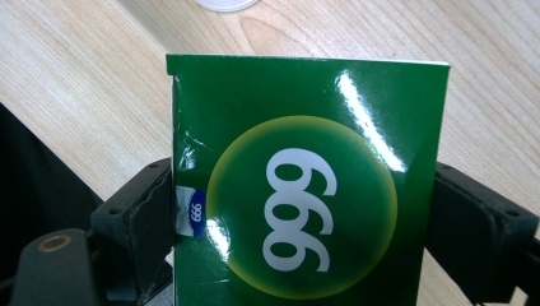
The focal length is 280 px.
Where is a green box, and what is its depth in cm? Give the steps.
Location: (306, 137)
Edge pixels: (175, 180), (433, 180)
Size in the image = 433 - 175 = 258 px
Actual size ≈ 7.2 cm
Distance = focal length × actual size / size in the image = 280 × 7.2 / 258 = 7.8 cm
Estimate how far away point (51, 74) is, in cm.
15.8
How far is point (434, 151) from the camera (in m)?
0.074
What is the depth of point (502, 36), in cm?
13.7
